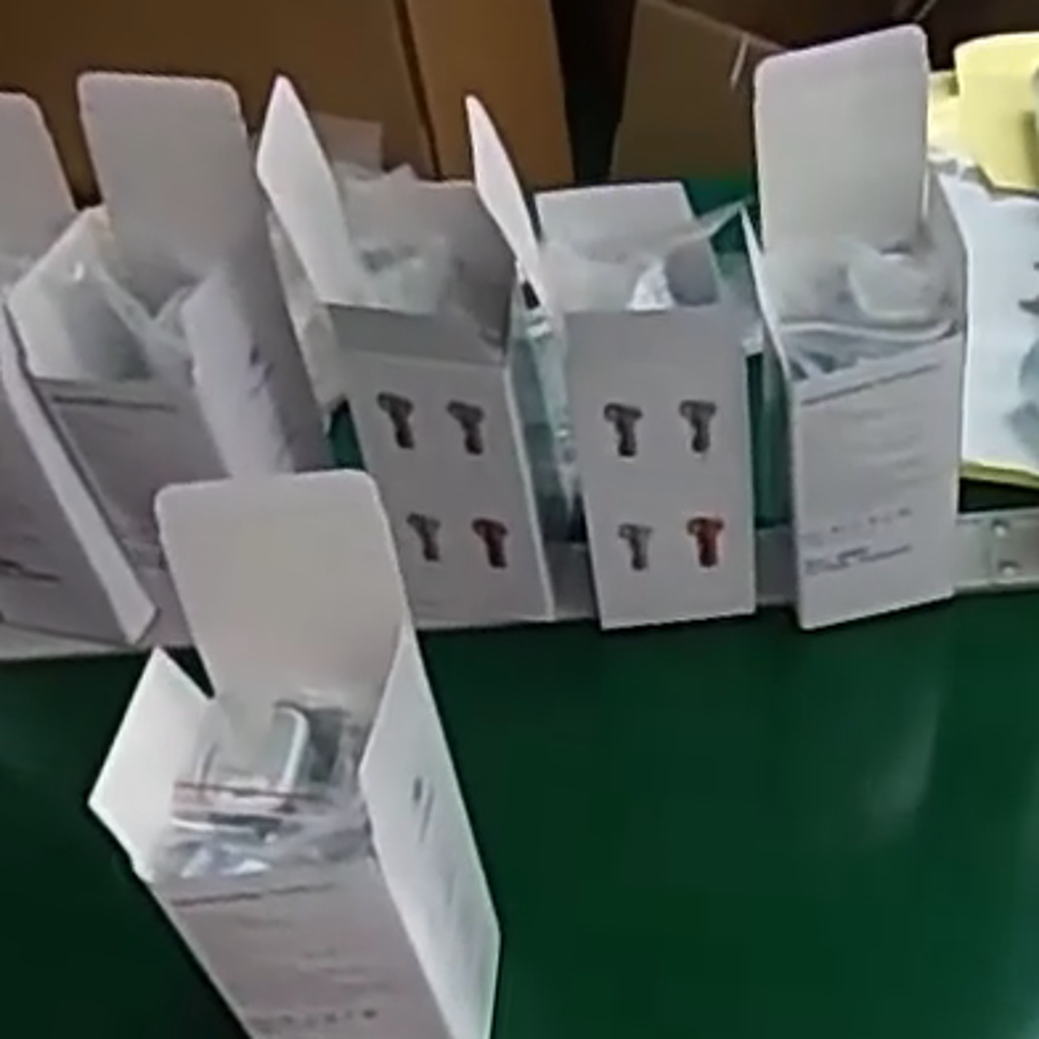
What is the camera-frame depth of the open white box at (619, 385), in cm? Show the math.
Edge pixels: (476, 97), (626, 627)
Real span parallel to the image plane ≈ 23.1 cm
Apparent span = √((626 − 476)² + (627 − 97)²) = 551 px
Focal length ≈ 1660 px
Depth = focal length × real span / apparent span = 1660 × 23.1 / 551 = 69.6 cm
